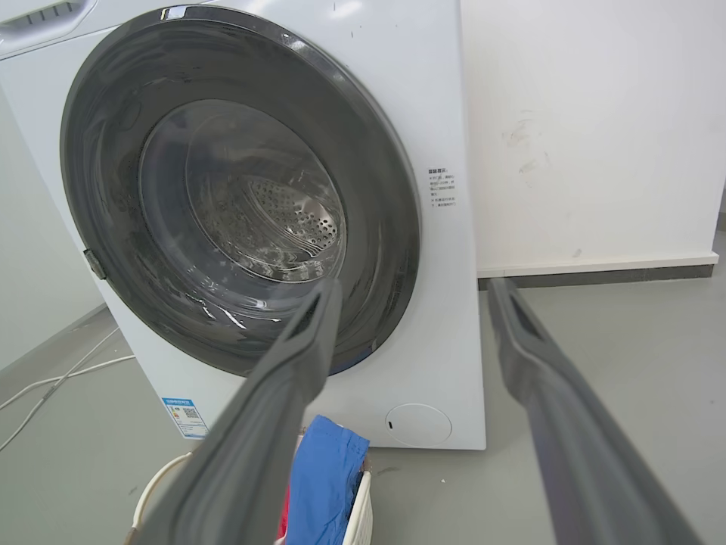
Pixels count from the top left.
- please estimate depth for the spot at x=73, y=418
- approx. 39.7 in
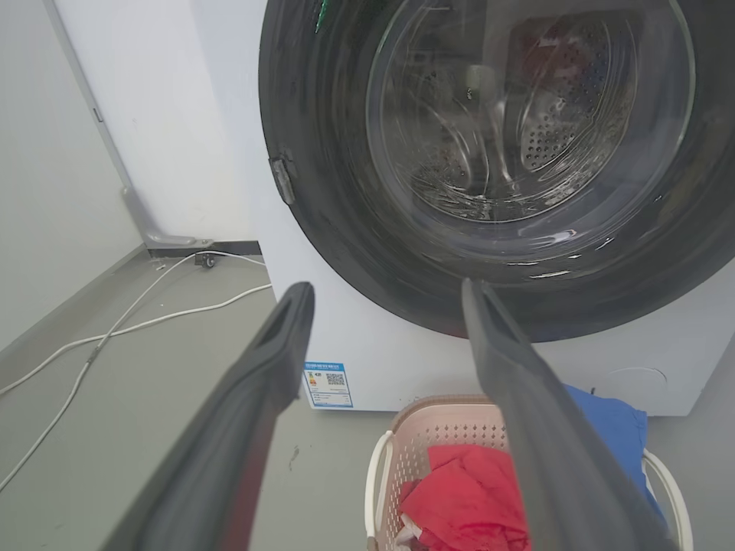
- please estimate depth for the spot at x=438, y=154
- approx. 16.4 in
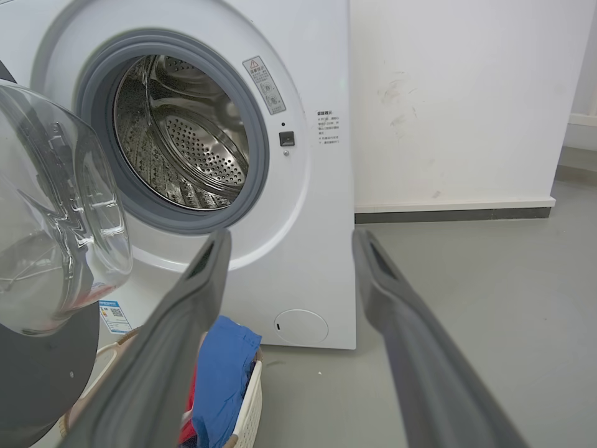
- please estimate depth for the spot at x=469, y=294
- approx. 31.8 in
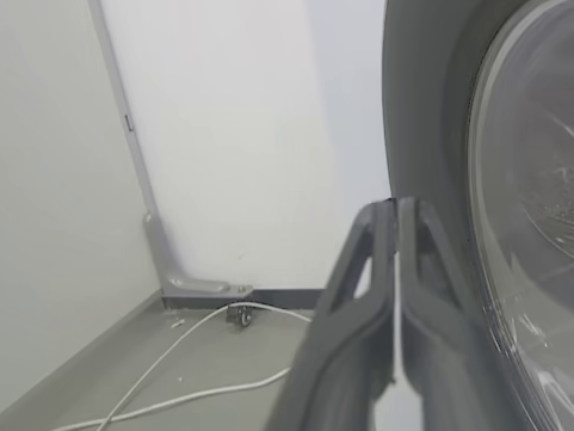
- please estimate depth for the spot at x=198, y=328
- approx. 54.5 in
